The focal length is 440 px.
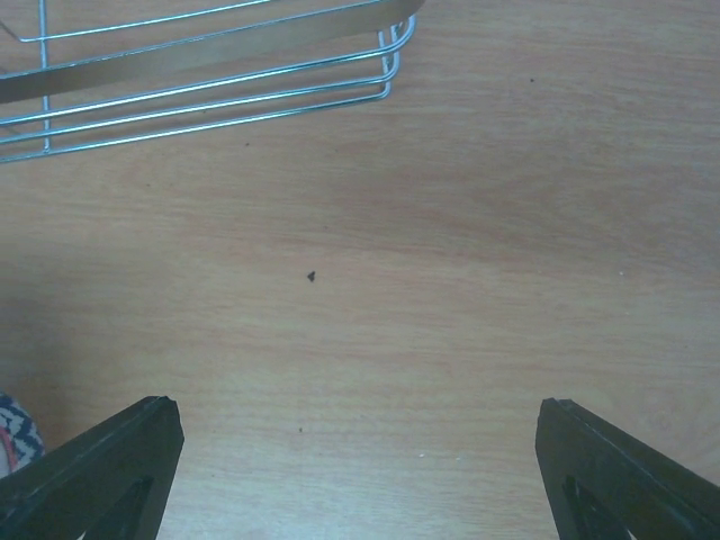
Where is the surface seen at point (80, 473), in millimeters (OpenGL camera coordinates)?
(-40, -30, -63)

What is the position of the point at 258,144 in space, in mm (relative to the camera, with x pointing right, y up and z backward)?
(-59, 73, -265)

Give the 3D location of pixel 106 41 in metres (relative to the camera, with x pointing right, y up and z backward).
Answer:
(-0.161, 0.145, -0.281)

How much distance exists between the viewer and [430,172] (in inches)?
10.06

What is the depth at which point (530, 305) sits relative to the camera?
242mm

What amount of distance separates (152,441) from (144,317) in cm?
19.2

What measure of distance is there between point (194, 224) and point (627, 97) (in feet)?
0.865

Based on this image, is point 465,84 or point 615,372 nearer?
point 615,372

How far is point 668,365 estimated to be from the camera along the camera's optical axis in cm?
23.3

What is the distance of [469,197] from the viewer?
0.827ft

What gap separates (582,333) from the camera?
238mm

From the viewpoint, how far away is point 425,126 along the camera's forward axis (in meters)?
0.260

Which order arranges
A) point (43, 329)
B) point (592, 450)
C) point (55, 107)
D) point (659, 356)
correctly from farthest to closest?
point (55, 107)
point (43, 329)
point (659, 356)
point (592, 450)

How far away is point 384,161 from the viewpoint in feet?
0.848

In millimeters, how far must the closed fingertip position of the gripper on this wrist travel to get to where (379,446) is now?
156

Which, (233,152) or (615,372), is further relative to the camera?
(233,152)

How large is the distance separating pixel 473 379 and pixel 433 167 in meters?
0.121

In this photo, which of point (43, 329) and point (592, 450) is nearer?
point (592, 450)

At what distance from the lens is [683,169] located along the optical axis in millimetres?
246

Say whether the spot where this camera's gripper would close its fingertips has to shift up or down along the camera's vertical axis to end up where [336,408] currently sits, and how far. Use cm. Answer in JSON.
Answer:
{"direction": "down", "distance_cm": 4.4}

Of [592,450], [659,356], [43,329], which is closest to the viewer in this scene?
[592,450]

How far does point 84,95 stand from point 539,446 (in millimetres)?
316

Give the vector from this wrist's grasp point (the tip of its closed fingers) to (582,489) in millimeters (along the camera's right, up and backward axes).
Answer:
(41, -7, 15)

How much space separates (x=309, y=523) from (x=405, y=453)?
0.063 metres

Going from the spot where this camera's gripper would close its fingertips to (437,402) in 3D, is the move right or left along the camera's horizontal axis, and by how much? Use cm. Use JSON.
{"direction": "right", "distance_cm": 4.3}

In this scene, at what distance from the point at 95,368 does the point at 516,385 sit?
0.780ft

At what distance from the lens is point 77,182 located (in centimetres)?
27.0
